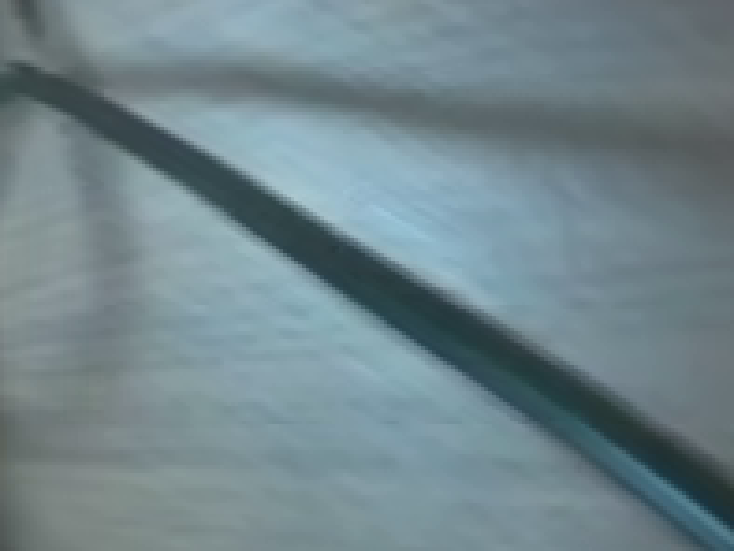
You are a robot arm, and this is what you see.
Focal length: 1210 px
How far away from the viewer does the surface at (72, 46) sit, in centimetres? 15.5 cm.
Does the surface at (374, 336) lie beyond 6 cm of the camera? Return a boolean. True
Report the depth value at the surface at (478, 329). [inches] 4.7 in.
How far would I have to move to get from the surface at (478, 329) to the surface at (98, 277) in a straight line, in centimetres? 5.7 cm.
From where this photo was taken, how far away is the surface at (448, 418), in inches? 4.8 in.
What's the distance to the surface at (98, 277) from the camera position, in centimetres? 15.4 cm.
